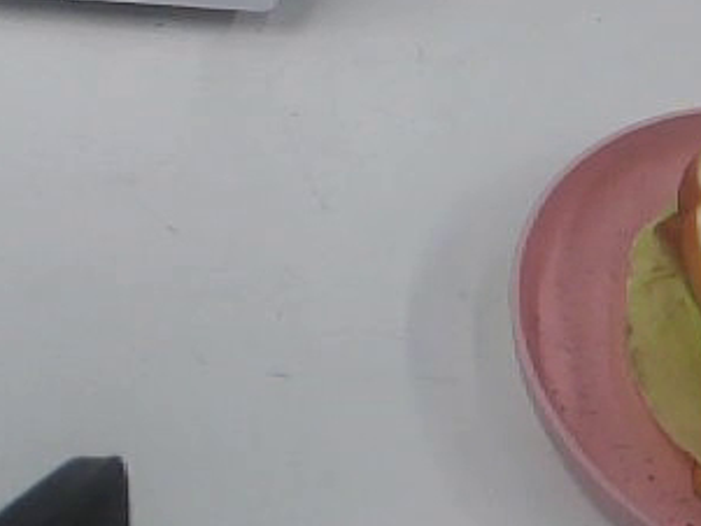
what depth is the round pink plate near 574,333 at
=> roughly 16.5 in
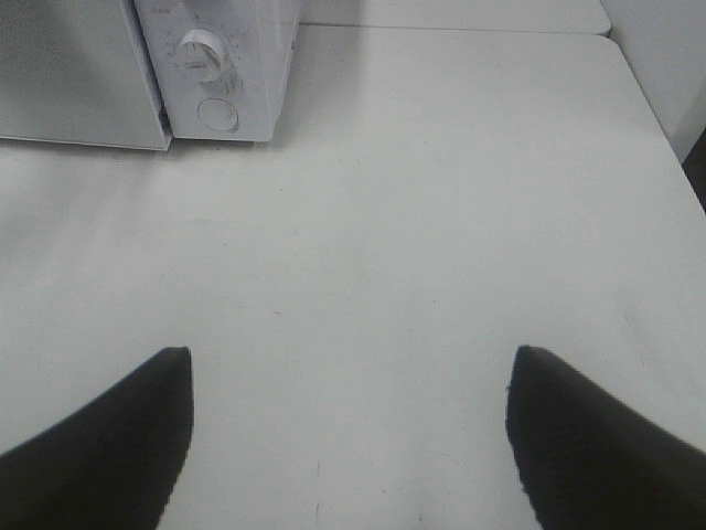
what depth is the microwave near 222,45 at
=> roughly 17.3 in
